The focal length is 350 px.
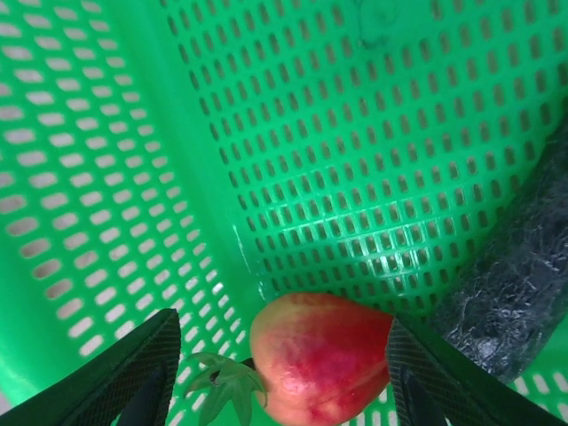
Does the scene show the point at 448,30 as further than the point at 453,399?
Yes

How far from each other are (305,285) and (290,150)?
69 mm

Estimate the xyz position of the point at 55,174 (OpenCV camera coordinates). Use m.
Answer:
(-0.075, -0.012, 0.115)

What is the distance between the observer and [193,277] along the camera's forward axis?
16.0cm

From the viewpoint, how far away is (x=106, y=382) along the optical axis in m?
0.06

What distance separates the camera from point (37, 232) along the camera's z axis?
0.11 metres

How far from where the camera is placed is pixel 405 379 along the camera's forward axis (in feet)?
0.28

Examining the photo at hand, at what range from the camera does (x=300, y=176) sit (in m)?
0.16

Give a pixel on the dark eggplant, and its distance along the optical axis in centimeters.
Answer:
[515,284], 12.0 centimeters

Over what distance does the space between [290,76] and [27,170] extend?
100 mm

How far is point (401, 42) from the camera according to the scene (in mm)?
129

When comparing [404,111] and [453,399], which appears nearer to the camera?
[453,399]

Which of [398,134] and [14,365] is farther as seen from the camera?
[398,134]

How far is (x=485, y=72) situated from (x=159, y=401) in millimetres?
147

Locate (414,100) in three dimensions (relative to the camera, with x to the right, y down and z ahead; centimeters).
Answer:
(5.1, -4.3, 13.5)

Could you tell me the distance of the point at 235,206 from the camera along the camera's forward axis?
0.561ft

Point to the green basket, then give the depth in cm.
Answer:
[355, 133], 14.5 cm

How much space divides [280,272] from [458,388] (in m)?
0.12

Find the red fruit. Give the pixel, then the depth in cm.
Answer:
[319, 355], 13.8 cm

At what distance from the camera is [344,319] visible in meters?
0.15
